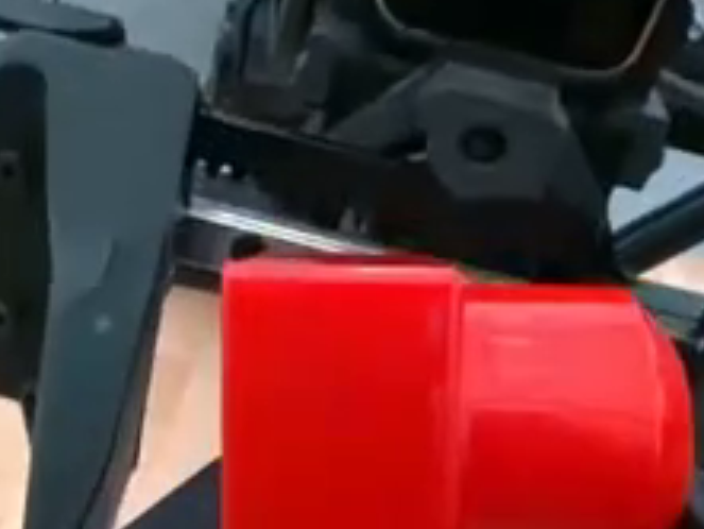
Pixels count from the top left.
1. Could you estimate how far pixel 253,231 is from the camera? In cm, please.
about 15.8 cm
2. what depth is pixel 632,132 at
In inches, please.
about 6.9 in
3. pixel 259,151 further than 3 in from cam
yes
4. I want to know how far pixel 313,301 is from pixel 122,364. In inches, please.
about 1.7 in
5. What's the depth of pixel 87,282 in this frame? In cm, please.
about 12.4 cm
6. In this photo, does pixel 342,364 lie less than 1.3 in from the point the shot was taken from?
no
